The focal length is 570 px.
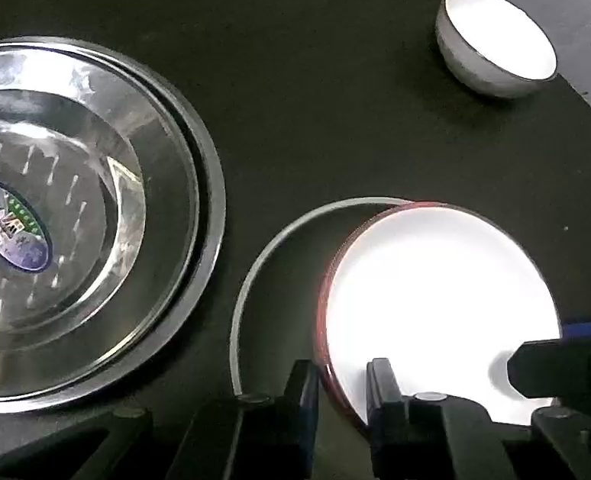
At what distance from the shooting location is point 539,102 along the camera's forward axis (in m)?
0.376

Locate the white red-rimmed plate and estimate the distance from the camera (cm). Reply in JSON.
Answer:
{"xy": [436, 299], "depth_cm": 19.1}

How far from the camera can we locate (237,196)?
269 mm

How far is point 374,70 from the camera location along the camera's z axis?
13.32 inches

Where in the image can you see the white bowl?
(497, 43)

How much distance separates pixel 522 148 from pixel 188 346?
9.67 inches

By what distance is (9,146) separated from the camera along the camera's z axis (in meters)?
0.230

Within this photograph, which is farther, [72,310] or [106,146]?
[106,146]

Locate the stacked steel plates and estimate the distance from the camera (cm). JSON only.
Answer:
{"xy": [20, 219], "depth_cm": 21.9}

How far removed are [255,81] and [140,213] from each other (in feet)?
0.383

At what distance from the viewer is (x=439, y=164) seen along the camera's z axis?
1.036 feet

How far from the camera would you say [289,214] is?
0.273 meters

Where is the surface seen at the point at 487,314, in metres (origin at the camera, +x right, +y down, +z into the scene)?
(0.068, 0.027, 0.193)

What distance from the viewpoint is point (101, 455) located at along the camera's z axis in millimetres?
81

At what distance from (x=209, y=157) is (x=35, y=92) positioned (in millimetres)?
89

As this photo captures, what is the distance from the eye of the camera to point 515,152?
1.120ft

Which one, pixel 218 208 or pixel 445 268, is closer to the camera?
pixel 445 268

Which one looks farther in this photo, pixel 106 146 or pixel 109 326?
pixel 106 146

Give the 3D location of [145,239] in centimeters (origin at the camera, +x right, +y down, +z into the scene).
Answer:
(-6.0, 0.0, 22.2)

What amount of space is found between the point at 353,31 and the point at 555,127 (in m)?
0.157
